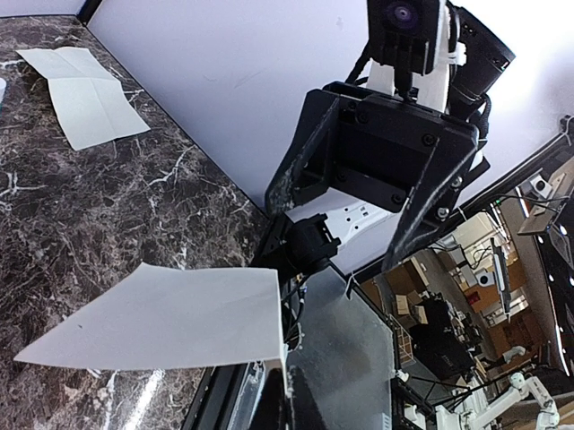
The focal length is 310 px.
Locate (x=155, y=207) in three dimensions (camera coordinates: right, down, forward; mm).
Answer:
(-192, -14, 451)

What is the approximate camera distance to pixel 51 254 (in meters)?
0.278

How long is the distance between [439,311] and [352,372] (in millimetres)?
3126

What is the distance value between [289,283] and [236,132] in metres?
0.347

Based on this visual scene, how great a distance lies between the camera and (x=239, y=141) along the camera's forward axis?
26.53 inches

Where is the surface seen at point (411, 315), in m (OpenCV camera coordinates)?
(1.498, 1.134, 3.167)

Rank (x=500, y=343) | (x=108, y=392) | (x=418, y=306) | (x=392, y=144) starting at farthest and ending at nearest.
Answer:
(x=500, y=343)
(x=418, y=306)
(x=108, y=392)
(x=392, y=144)

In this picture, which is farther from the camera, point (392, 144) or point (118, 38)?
point (118, 38)

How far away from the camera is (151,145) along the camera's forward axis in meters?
0.516

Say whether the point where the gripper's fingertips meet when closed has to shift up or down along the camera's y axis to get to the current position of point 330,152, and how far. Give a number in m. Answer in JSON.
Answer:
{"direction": "up", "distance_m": 0.093}

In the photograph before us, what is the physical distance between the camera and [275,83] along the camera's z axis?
0.605 meters

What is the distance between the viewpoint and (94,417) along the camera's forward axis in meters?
0.217

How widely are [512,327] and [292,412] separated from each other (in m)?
5.530

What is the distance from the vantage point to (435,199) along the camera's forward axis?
13.3 cm

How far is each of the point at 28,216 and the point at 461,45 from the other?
0.447 metres

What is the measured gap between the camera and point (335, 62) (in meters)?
0.563

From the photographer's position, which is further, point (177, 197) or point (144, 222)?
point (177, 197)

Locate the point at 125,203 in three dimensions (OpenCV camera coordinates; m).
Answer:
(-0.222, -0.018, 0.405)

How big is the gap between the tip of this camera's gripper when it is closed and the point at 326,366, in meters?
0.514

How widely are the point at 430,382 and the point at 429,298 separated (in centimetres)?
100.2

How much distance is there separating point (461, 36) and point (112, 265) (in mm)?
420

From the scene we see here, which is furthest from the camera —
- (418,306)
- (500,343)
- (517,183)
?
(500,343)

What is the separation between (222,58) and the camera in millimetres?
596

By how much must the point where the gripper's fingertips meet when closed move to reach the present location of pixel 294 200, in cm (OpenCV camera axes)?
(0.6, -6.3, 7.8)

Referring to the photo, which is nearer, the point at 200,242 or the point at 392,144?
the point at 392,144

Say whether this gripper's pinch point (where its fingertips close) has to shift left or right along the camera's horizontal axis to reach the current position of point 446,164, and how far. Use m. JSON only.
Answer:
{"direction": "right", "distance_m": 0.078}

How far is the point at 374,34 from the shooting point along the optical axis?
0.136 m
